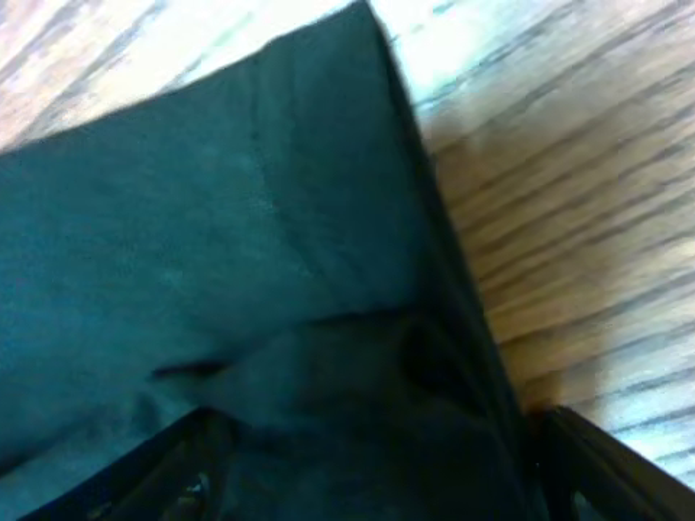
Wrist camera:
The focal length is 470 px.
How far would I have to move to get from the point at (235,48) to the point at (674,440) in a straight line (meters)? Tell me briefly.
Straight-line distance, the point at (235,48) to the point at (674,440): 0.116m.
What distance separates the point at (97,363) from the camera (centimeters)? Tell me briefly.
The distance from the camera to the point at (97,363) is 10.7cm.
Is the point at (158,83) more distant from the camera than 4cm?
yes
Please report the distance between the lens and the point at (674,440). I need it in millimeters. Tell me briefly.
From the viewpoint of this photo, the point at (674,440) is 90mm away.
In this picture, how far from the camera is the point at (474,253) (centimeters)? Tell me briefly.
The range from the camera to the point at (474,253) is 8.9cm.
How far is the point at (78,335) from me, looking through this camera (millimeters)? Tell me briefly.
Relative to the camera, the point at (78,335) sits at a depth of 105mm.
